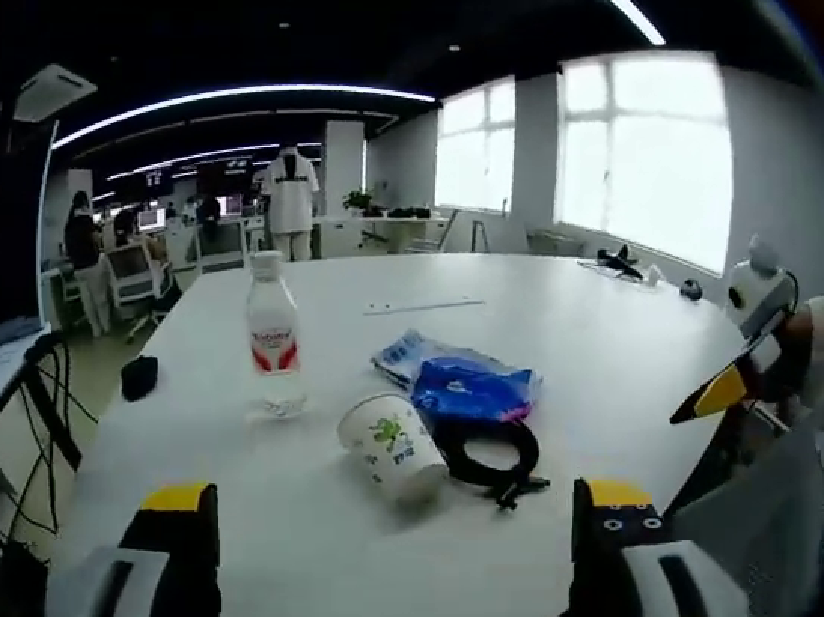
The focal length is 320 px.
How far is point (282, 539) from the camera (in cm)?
19.9
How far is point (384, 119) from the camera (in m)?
5.072
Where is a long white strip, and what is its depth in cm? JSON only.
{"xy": [264, 88], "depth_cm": 288.0}
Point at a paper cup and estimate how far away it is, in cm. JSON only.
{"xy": [381, 431], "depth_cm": 23.9}
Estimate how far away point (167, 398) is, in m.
0.341
